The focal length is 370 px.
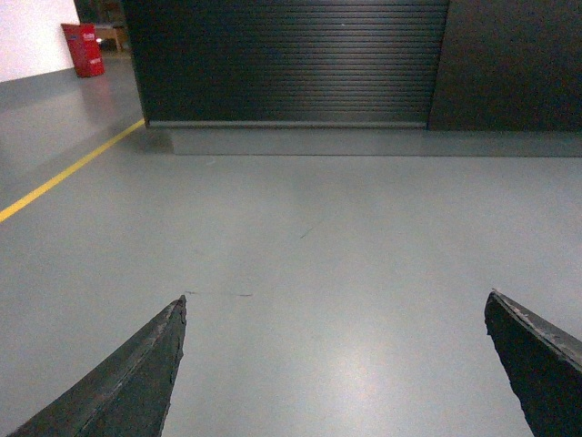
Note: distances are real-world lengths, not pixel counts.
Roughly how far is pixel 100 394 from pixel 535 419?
9.0 centimetres

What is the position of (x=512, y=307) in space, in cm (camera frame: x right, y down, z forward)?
(5.2, 2.0, 8.8)

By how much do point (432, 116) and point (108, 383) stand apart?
5.742 ft

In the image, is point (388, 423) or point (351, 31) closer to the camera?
point (388, 423)

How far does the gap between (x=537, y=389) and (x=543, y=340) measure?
11 mm

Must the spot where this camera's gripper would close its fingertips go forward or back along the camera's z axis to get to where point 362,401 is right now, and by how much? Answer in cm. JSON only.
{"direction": "forward", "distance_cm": 60.1}

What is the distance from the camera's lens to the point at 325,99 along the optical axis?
1645 millimetres

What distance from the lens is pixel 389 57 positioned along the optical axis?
152.8cm

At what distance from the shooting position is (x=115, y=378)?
0.071 m

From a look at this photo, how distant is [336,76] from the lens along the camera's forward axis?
1.590 m

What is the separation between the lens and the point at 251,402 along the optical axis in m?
0.701

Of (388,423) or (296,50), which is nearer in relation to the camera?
(388,423)

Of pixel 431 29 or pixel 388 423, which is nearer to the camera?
pixel 388 423

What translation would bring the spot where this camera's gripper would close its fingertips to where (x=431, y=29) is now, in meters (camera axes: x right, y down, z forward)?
(0.524, -0.809, 1.353)

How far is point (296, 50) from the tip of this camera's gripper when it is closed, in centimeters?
164.1

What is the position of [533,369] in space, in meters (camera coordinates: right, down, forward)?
(0.051, 0.031, 0.079)

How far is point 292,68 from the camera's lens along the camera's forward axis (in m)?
1.590

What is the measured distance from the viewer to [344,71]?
5.169ft

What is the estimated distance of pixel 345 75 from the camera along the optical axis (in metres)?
1.582

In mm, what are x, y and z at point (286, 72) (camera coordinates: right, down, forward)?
(-50, -675, 1601)

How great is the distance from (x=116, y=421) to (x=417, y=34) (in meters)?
1.699

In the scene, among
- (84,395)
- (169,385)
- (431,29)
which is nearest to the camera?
(84,395)

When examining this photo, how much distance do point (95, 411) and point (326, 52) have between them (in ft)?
5.488

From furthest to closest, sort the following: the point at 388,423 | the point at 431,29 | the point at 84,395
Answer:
1. the point at 431,29
2. the point at 388,423
3. the point at 84,395

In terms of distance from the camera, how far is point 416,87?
157.9cm

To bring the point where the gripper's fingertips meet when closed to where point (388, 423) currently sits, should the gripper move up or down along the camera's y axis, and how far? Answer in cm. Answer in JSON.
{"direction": "down", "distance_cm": 33.9}
